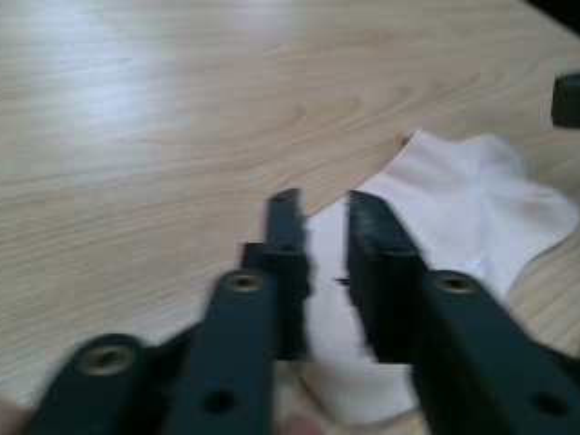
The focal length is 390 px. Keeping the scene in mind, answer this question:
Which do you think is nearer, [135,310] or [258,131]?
[135,310]

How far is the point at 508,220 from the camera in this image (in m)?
0.208

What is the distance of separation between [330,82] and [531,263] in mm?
150

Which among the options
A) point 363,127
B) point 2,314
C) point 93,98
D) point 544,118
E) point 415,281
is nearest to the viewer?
point 415,281

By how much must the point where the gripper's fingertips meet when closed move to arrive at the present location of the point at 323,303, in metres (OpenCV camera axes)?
(0.004, 0.029, 0.030)

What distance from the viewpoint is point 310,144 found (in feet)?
0.659

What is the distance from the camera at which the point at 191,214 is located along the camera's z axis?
0.154 m

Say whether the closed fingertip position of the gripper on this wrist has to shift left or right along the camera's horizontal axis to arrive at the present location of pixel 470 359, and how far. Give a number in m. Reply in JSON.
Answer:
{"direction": "right", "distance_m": 0.017}

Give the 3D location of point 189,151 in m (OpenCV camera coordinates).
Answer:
(-0.045, -0.029, 0.175)

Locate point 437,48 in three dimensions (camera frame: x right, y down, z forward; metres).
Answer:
(0.121, -0.139, 0.322)

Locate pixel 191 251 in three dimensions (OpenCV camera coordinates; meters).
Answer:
(-0.036, 0.012, 0.144)

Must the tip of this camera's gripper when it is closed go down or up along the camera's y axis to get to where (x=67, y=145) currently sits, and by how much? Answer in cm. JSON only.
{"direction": "up", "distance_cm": 3.1}

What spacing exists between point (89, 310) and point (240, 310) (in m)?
0.079

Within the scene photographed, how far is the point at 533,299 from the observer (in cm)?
17.7

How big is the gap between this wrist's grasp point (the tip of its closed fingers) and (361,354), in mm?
54

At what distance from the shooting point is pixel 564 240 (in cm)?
21.1

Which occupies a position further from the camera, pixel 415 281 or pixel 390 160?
pixel 390 160

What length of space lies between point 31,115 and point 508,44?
400 millimetres

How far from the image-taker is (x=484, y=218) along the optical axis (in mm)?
203

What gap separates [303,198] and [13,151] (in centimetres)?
11.7

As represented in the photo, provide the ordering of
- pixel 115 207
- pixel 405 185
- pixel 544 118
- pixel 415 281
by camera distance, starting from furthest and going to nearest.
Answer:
pixel 544 118
pixel 405 185
pixel 115 207
pixel 415 281

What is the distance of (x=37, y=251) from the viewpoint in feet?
0.420

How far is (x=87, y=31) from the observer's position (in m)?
0.208

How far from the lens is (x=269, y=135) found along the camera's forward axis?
196mm

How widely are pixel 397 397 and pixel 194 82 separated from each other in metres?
0.174

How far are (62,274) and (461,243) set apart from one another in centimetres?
16.6
